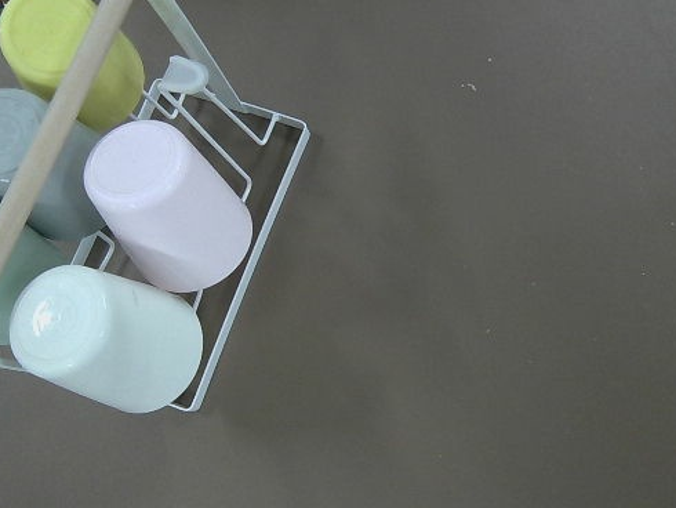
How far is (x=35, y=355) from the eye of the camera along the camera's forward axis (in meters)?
0.31

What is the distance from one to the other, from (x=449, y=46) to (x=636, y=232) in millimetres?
200

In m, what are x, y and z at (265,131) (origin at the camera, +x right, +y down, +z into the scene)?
(-0.056, -0.095, 0.506)

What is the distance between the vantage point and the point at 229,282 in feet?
1.57

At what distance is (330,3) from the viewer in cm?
52.9

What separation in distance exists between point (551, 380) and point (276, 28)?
34.7cm

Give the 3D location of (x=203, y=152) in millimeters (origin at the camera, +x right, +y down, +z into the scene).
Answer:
(-104, -79, 508)

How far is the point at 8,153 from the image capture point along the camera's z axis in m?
0.35

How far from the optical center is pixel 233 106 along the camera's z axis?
506 mm

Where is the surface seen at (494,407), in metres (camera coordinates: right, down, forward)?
(0.106, 0.104, 0.427)

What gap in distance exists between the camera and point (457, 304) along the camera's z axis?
0.45 metres

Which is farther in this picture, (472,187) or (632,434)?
(472,187)

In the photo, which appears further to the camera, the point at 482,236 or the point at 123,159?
the point at 482,236

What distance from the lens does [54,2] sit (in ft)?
1.20

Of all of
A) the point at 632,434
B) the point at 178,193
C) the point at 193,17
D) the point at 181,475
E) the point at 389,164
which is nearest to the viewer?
the point at 178,193

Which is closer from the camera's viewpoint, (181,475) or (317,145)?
(181,475)

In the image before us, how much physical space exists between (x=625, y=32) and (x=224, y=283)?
14.04 inches

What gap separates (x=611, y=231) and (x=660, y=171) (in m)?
0.06

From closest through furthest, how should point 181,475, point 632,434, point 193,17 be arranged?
1. point 632,434
2. point 181,475
3. point 193,17

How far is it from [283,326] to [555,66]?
282 millimetres

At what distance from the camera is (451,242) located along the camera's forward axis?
462 millimetres

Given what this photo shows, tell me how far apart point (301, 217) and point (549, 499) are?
0.26 m

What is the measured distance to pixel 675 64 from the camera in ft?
1.55
